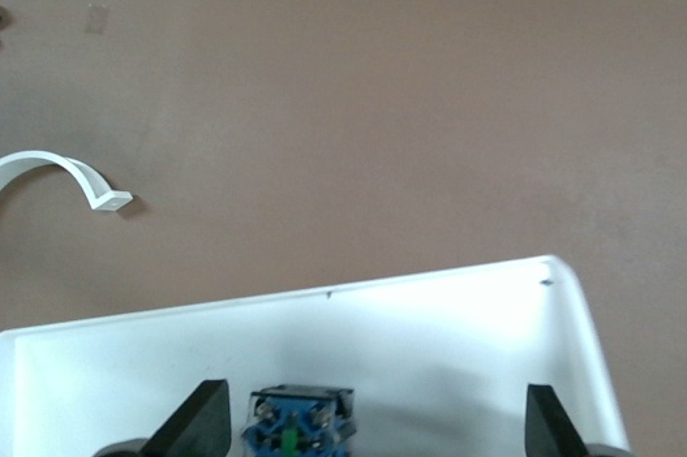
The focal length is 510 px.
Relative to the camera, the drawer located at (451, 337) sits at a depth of twenty-one centimetres.
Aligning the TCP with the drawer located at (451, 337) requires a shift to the right.
